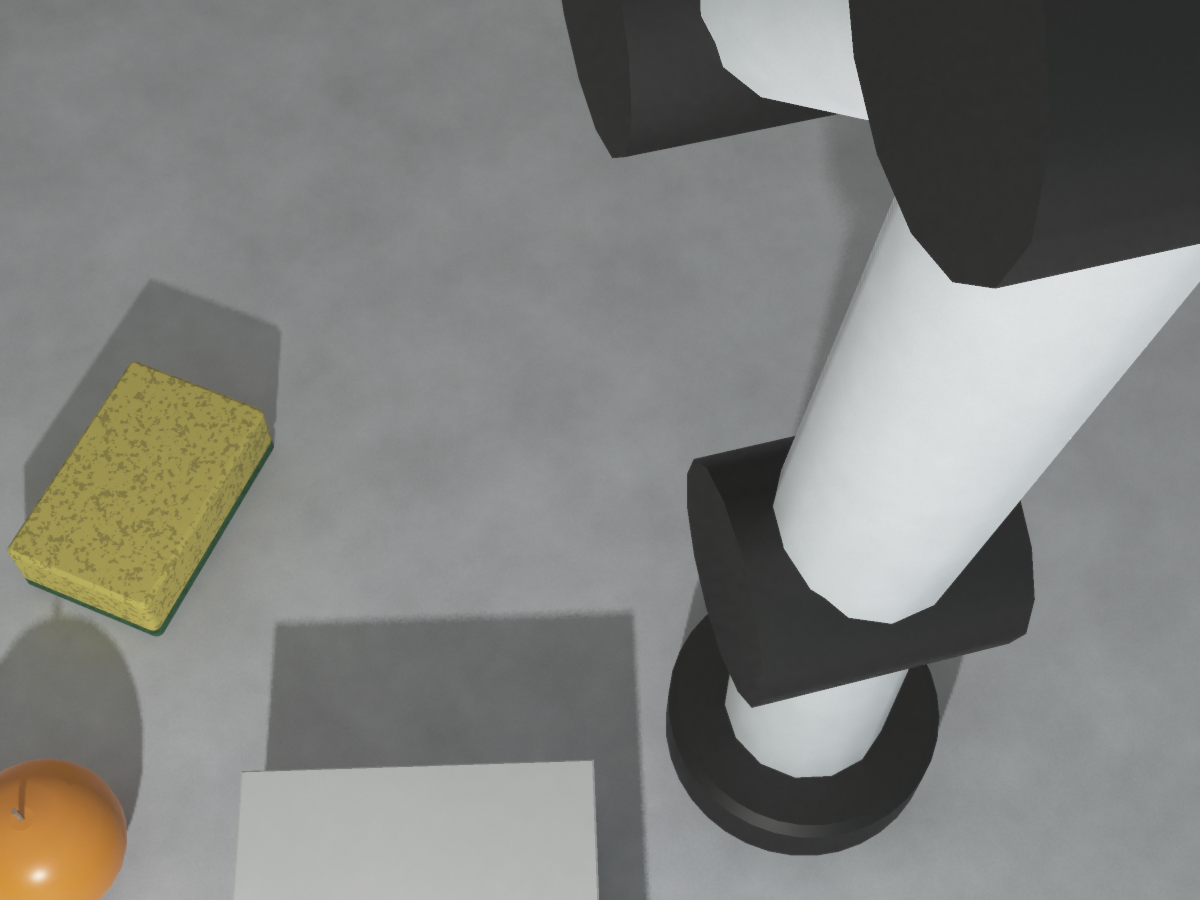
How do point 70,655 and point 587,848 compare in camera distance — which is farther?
point 70,655

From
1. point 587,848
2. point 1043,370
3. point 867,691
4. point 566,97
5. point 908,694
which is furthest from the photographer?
point 566,97

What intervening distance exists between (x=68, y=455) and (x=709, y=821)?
0.357 meters

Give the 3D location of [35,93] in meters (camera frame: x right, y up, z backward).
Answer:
(-0.313, 0.197, -0.939)

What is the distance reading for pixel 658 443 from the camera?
32.81 inches

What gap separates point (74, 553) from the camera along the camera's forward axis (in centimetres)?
76.3

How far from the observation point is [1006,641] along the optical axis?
59.7cm

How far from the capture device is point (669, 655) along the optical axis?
2.554ft

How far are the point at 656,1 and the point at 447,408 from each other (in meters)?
0.437

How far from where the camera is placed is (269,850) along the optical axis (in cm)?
67.7

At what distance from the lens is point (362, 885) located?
2.201ft

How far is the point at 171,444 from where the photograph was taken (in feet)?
2.594

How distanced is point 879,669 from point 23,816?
34.5 centimetres

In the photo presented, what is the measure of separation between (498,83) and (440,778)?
42.3cm

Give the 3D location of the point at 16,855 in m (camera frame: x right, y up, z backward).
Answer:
(-0.230, -0.160, -0.669)

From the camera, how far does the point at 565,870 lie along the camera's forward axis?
2.213ft

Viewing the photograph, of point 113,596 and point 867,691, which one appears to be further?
point 113,596

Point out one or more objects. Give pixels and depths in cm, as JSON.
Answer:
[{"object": "sponge", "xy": [143, 498], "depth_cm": 77.7}]
